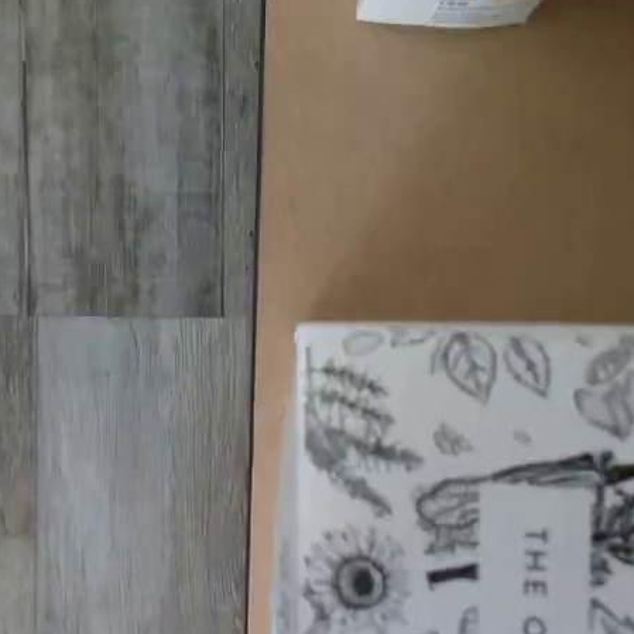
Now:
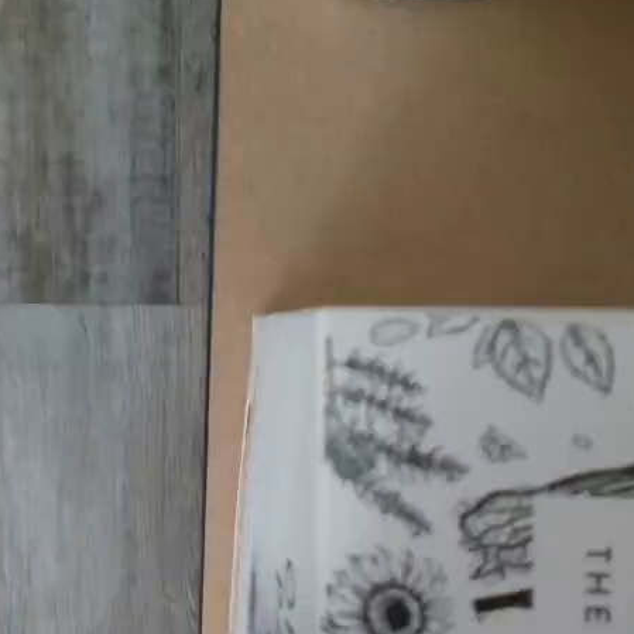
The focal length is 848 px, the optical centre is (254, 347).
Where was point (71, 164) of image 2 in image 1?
[122, 184]
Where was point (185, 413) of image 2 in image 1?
[230, 419]
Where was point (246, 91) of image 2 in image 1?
[288, 116]
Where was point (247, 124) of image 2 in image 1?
[289, 148]
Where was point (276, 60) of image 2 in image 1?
[316, 86]
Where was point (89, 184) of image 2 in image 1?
[139, 203]
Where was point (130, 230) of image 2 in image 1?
[177, 246]
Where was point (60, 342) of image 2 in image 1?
[111, 352]
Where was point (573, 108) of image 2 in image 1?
[602, 127]
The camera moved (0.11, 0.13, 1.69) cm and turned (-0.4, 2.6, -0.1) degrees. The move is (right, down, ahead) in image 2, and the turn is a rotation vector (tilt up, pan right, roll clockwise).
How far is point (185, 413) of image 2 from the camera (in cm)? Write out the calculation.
Same point in image 1: (230, 419)
Lens distortion: small
Corrected for the turn = (230, 419) rotated by (0.4, -2.6, 0.1) degrees = (191, 413)
Disparity in x = 191 − 185 = 6 px, too small to triangulate
Depth ≈ 35.6 cm
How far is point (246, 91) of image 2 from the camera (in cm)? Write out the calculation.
Same point in image 1: (288, 116)
Lens distortion: small
Corrected for the turn = (288, 116) rotated by (0.4, -2.6, 0.1) degrees = (250, 110)
Disparity in y = 110 − 91 = 19 px
Pixels from centre = 110 − 347 = -237 px
Depth = (focal length × move down − pixels from centre × move ahead) ÷ disparity = (848 × 0.13 − (-237) × 1.69) ÷ 19 = (110.24 − (-400.53)) ÷ 19 = 510.77 ÷ 19 = 26.9 cm
